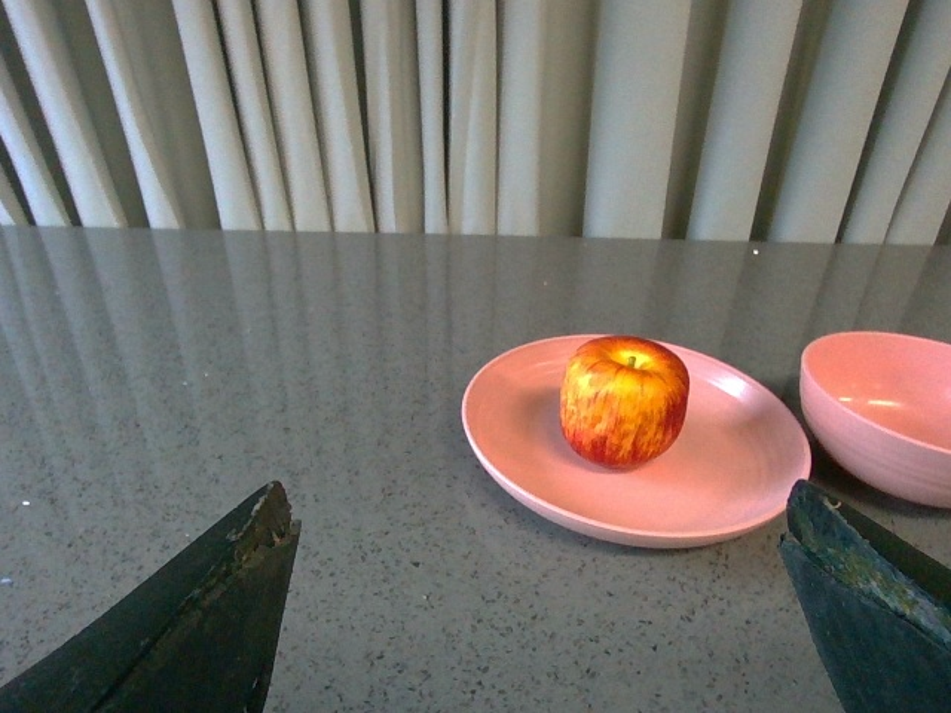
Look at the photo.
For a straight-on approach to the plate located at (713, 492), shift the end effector 12.1 cm right and 15.0 cm down.
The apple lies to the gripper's right.
